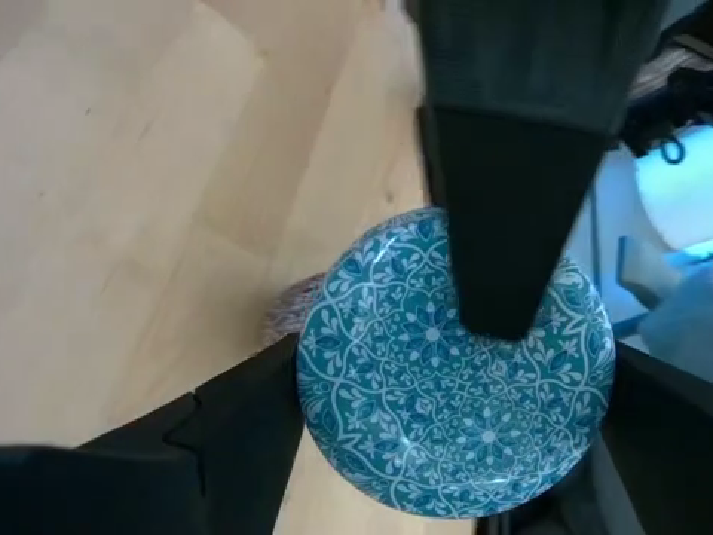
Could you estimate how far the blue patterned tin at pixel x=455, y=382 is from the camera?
About 9 cm from the camera.

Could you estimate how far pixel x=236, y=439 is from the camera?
About 7 cm from the camera.

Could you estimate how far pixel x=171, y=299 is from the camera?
About 24 cm from the camera.

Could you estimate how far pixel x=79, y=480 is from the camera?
About 4 cm from the camera.

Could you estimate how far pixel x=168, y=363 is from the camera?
About 23 cm from the camera.

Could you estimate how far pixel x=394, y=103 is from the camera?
About 38 cm from the camera.

